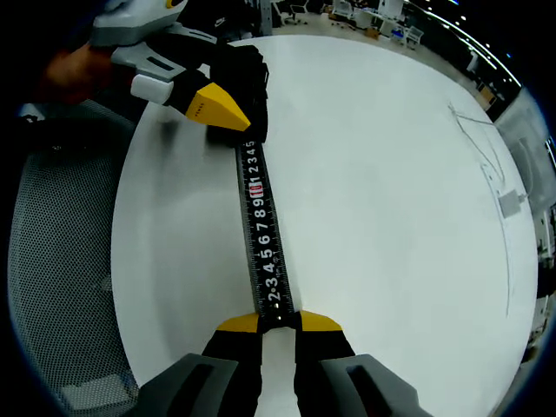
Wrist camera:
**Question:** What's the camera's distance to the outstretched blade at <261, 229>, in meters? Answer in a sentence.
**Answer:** Measured from the camera, the outstretched blade at <261, 229> is 0.121 m away.

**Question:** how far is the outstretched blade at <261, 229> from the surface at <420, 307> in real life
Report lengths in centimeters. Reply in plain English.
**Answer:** Straight-line distance, the surface at <420, 307> to the outstretched blade at <261, 229>: 15.8 cm.

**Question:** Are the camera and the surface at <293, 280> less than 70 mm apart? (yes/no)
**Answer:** no

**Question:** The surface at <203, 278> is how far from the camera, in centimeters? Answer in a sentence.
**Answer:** Measured from the camera, the surface at <203, 278> is 12.9 cm away.

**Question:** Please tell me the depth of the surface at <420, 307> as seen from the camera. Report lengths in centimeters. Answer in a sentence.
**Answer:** The camera is separated from the surface at <420, 307> by 11.7 cm.

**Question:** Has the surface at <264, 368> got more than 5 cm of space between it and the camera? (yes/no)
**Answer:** yes

